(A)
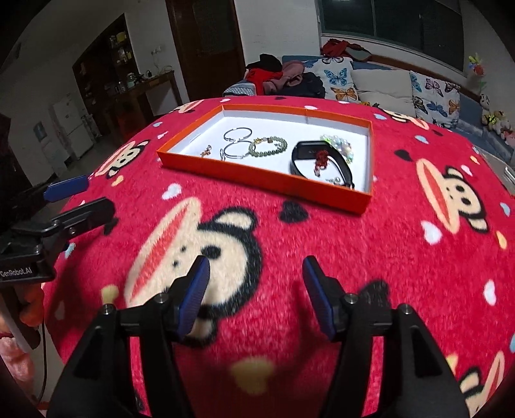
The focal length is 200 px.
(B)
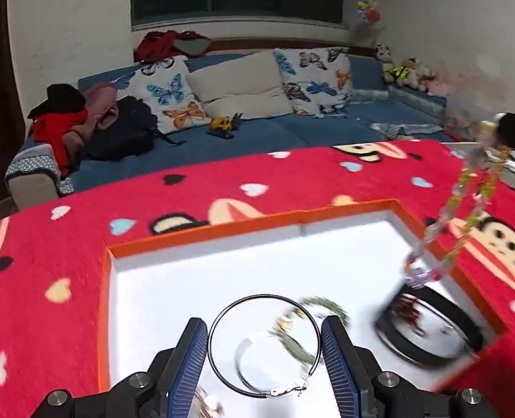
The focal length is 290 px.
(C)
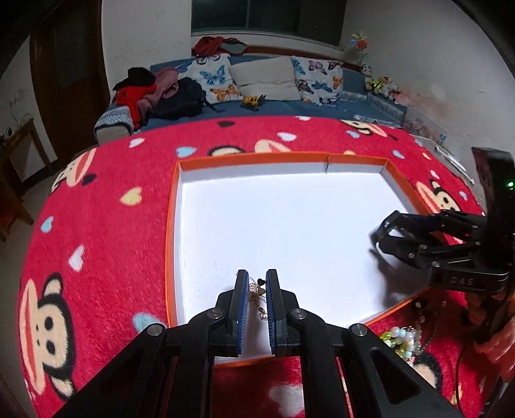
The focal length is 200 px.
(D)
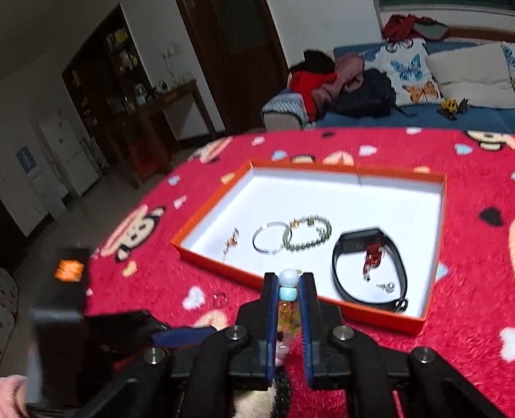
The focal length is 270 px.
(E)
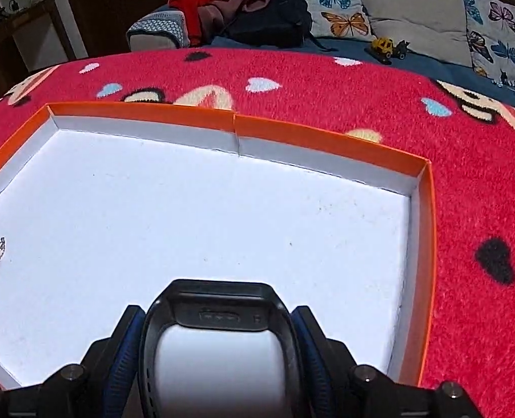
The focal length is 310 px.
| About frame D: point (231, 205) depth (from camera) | 16 inches |
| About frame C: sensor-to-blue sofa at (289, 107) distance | 50 inches |
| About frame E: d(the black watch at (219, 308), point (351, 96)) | 9 inches |
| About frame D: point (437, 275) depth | 8 inches |
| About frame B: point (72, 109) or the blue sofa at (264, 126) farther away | the blue sofa at (264, 126) |
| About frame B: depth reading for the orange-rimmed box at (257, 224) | 10 inches |
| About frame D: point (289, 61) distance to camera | 75 inches |
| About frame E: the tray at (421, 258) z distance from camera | 5 inches |
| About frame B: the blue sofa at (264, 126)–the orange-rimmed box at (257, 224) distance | 52 inches |
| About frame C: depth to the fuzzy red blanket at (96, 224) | 7 inches |
